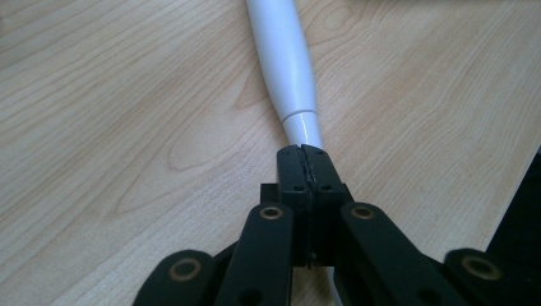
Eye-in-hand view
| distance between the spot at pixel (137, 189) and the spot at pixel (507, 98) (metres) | 0.203 |
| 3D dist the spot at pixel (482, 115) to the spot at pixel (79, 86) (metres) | 0.211 |
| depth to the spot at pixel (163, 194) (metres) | 0.118 |
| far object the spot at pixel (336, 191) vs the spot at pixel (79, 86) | spot at pixel (79, 86) |
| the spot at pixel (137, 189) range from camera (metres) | 0.117 |
